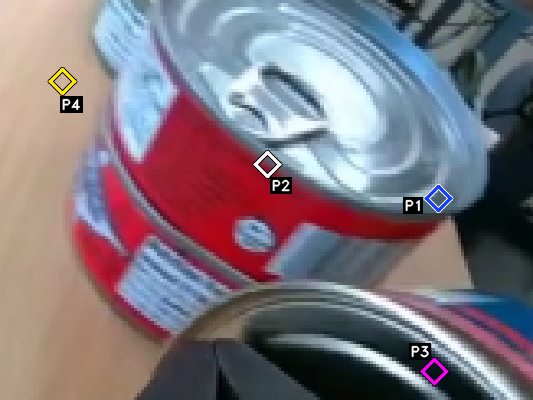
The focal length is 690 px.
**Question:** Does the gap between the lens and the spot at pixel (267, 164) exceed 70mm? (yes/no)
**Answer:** yes

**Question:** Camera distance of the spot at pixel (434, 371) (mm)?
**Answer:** 105mm

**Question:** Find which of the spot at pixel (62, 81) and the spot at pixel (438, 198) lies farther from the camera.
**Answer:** the spot at pixel (62, 81)

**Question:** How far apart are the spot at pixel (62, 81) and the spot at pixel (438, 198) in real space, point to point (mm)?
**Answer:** 127mm

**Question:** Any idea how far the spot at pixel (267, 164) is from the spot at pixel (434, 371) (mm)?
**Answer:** 51mm

